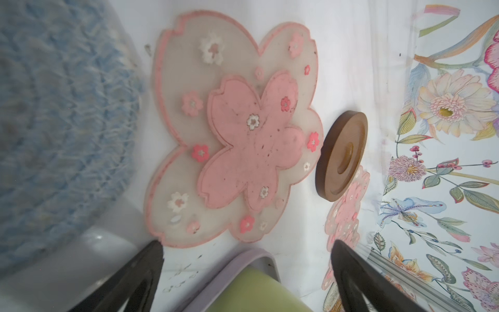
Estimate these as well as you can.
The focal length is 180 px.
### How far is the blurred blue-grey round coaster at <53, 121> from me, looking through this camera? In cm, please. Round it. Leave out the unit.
6

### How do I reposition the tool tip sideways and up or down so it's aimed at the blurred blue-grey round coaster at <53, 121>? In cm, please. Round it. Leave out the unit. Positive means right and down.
[-6, -7]

